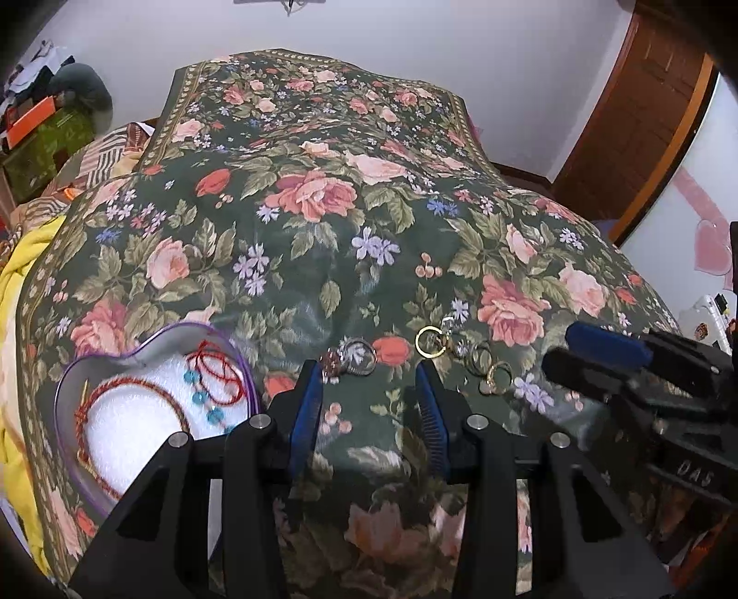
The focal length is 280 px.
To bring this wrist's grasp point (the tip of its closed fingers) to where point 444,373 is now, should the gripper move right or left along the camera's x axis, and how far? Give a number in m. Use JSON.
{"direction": "right", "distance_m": 0.042}

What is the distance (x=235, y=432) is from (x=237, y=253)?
0.115 metres

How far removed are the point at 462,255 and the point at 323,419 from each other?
0.452ft

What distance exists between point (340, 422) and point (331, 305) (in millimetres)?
63

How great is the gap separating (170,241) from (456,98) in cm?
83.3

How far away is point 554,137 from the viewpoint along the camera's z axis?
1558 mm

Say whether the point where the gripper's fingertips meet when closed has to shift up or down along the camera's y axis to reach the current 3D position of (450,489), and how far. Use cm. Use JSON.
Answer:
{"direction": "down", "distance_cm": 5.9}

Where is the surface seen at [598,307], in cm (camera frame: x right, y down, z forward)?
(17.3, 0.8, 16.4)

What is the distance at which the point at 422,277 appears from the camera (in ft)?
0.569

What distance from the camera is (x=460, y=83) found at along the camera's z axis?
1198mm

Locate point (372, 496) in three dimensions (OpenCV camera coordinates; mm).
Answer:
(1, 90, 105)

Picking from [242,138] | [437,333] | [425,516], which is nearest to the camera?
[425,516]

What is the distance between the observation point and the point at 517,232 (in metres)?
0.215

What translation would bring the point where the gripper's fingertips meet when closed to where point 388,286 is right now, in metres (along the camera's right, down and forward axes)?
(0.011, -0.041, 0.036)

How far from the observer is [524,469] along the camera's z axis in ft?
0.202

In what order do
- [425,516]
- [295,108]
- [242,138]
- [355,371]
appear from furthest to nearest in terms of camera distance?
[295,108] > [242,138] > [355,371] > [425,516]

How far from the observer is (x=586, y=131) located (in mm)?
1323

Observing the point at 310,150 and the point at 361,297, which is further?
the point at 310,150

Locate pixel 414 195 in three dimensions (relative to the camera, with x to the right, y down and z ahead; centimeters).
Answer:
(3.4, -7.7, 20.3)

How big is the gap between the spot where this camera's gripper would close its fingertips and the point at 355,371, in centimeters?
1.7

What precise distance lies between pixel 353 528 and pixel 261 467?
0.071 m

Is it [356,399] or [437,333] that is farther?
[437,333]

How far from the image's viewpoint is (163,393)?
0.087 m

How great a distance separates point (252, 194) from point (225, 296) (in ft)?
0.238

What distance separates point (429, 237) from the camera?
0.609 feet

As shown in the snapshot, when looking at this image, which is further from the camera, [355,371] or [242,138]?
[242,138]

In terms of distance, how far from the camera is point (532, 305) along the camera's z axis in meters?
0.182
